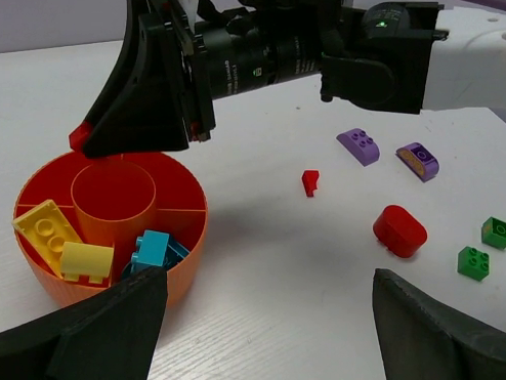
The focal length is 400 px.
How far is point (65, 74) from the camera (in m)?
0.54
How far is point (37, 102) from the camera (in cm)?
49.6
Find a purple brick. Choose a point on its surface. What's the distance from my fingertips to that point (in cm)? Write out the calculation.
Where the fingertips would meet: pixel (267, 275), depth ≈ 14.9 cm
Purple brick: pixel (356, 141), depth ≈ 57.8 cm
Forward = object depth - fingertip depth = 57.8 - 14.9 = 42.9 cm
Right of the fingertips ≈ 11.3 cm
Down from the fingertips ≈ -14.4 cm
Distance = √(forward² + right² + down²) = √(42.9² + 11.3² + (-14.4)²) = 46.6 cm
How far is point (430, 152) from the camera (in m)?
0.64
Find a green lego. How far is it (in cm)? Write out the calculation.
Position in the image: (472, 261)
Opposite edges: (469, 276), (478, 251)
Apparent span = √((478 - 469)² + (276 - 251)²) = 27 px
True span ≈ 3.4 cm
Depth = focal length × true span / apparent span = 400 × 3.4 / 27 = 50.4 cm
